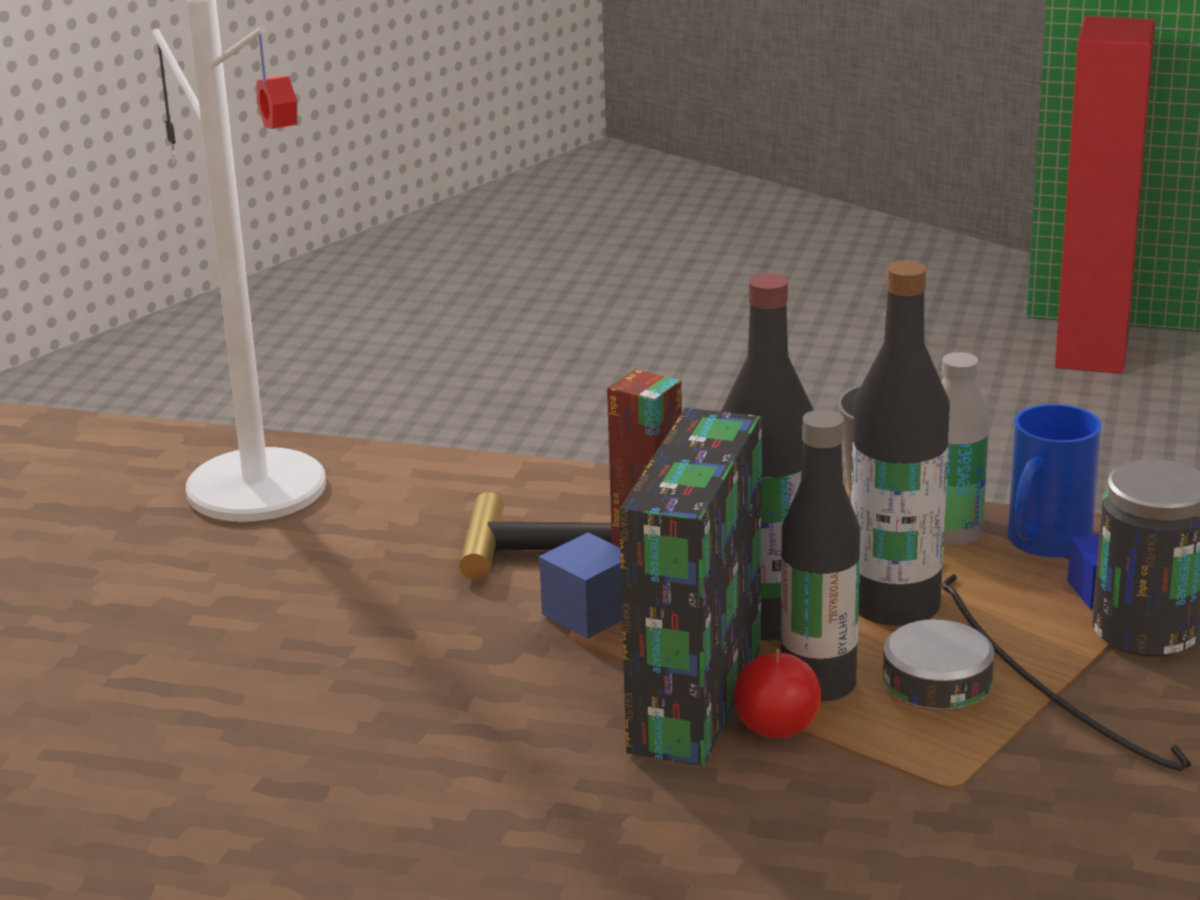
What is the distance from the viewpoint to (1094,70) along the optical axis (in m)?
4.088

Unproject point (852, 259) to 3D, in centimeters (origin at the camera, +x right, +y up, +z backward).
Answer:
(55.8, 42.1, -490.6)

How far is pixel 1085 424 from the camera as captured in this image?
1.918 metres

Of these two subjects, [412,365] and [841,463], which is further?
[412,365]

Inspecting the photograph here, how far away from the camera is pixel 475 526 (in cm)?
194.2

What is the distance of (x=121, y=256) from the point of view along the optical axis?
4651mm

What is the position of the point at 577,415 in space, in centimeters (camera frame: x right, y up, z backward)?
(-4.3, 6.6, -425.3)

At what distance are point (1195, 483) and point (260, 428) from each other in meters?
0.835

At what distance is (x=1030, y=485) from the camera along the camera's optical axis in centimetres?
189.5

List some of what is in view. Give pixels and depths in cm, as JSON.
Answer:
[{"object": "box", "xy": [691, 583], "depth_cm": 158.6}, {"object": "block", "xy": [582, 585], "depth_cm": 180.0}]

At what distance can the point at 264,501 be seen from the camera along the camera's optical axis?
202.5 cm

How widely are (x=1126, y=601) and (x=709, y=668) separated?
357mm

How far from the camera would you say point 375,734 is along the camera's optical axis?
1711mm

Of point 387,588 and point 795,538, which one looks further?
point 387,588

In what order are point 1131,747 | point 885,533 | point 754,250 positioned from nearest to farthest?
point 1131,747 < point 885,533 < point 754,250

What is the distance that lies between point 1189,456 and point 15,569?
261.1 centimetres

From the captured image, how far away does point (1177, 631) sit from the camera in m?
1.756

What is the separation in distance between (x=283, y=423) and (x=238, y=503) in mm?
2256
